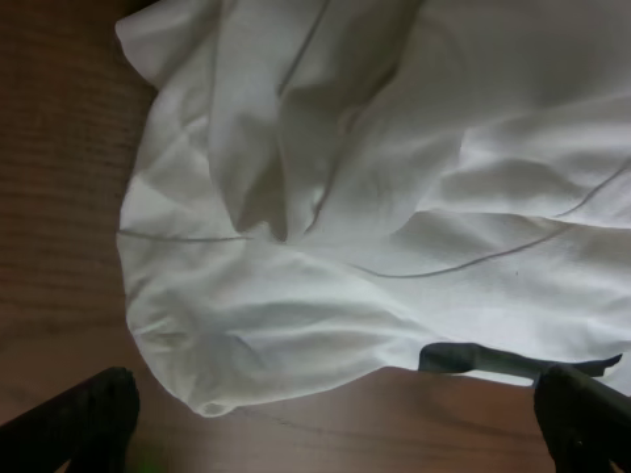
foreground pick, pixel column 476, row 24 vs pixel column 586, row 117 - Pixel column 476, row 24
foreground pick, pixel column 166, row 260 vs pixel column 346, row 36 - Pixel column 346, row 36
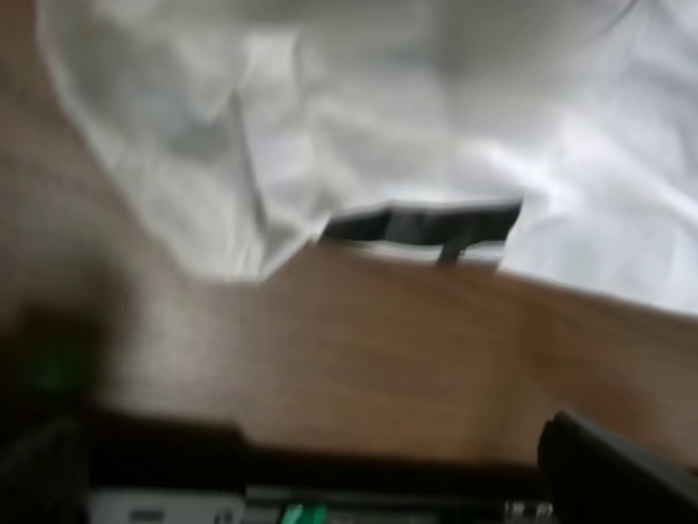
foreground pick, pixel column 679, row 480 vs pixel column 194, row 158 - Pixel column 679, row 480
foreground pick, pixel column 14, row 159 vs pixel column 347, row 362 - Pixel column 14, row 159
